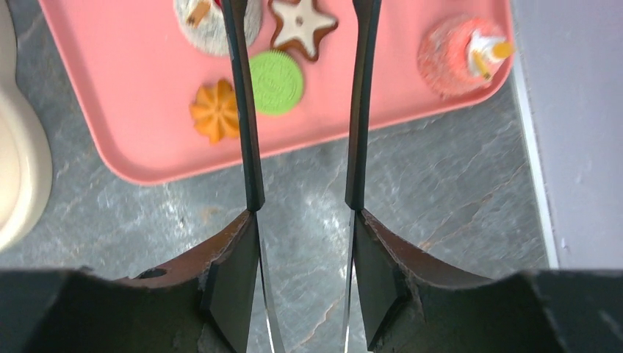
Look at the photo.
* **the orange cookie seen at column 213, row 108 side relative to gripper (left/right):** Left.
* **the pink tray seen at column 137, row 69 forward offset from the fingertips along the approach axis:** 0.12 metres.
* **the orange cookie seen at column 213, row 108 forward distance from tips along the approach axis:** 0.10 metres.
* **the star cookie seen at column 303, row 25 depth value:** 0.22 metres.
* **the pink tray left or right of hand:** Left.
